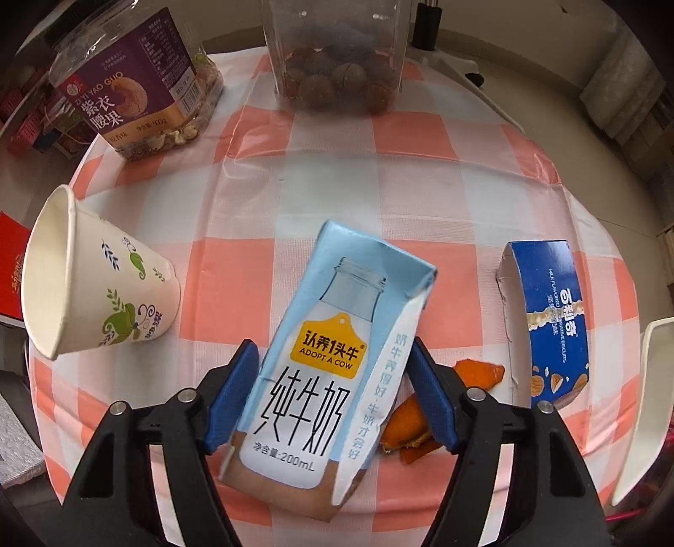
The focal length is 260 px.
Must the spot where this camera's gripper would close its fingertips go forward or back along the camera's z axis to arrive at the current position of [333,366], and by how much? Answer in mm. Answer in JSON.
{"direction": "back", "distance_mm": 40}

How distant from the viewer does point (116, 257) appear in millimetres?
79

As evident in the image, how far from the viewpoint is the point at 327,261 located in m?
0.098

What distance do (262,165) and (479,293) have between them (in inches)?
5.87

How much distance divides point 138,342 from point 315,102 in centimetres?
20.2

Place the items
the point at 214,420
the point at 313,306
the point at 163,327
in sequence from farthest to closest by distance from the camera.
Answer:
the point at 163,327 → the point at 313,306 → the point at 214,420

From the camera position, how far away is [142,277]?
0.096 meters

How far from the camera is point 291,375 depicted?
0.290ft

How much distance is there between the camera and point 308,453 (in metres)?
0.077

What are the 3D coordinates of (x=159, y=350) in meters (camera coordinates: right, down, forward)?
(-0.099, 0.041, 0.122)

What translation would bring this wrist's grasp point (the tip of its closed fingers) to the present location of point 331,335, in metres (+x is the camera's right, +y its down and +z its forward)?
(0.000, -0.014, -0.037)

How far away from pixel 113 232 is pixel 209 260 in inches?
2.32

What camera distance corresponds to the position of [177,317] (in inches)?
4.98

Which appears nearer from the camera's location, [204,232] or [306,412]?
[306,412]

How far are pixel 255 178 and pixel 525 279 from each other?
16.5 centimetres

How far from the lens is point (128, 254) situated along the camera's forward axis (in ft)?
0.290

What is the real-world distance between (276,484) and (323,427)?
0.029 m

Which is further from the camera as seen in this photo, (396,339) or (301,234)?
(301,234)

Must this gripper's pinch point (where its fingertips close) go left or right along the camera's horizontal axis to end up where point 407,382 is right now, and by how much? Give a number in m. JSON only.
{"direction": "right", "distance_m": 0.037}

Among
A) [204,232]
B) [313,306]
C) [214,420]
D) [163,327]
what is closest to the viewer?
[214,420]

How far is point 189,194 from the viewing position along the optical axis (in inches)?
5.82

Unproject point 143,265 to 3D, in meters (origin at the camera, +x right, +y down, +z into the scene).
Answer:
(-0.089, -0.006, 0.100)

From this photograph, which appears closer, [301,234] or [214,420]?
[214,420]

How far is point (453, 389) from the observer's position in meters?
0.077

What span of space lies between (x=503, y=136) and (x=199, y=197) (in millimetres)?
232

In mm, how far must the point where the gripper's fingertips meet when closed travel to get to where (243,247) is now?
70

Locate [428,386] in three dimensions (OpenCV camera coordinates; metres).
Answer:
(0.035, 0.040, 0.084)
